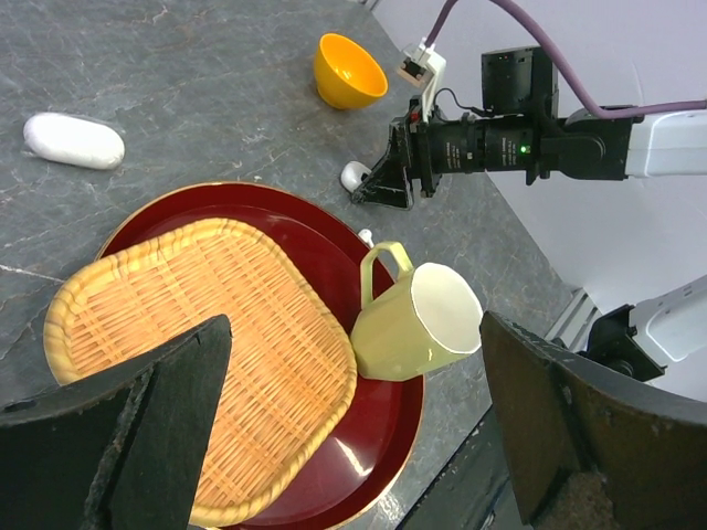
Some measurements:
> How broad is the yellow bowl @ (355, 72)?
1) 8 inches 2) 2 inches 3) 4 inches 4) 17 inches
3
